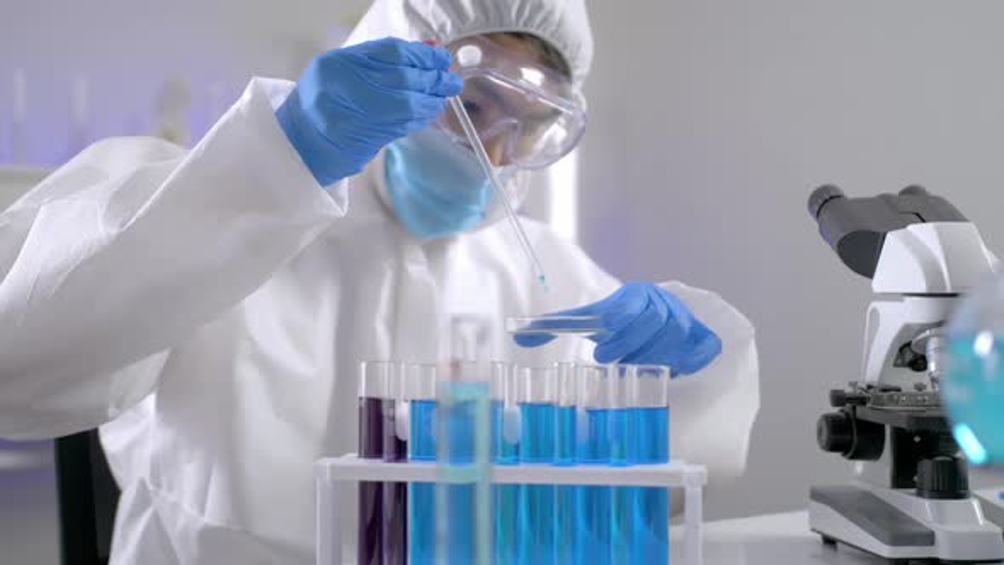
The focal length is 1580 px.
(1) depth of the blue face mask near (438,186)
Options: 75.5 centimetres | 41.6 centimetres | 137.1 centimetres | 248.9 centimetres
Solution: 137.1 centimetres
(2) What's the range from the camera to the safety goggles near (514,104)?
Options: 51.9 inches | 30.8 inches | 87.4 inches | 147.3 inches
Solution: 51.9 inches
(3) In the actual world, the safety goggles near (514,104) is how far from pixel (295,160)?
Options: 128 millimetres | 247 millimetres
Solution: 247 millimetres
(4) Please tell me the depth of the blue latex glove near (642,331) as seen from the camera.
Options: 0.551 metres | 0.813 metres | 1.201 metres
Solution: 1.201 metres
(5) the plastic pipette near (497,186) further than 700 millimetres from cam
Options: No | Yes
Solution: Yes
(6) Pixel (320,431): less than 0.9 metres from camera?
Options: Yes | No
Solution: No
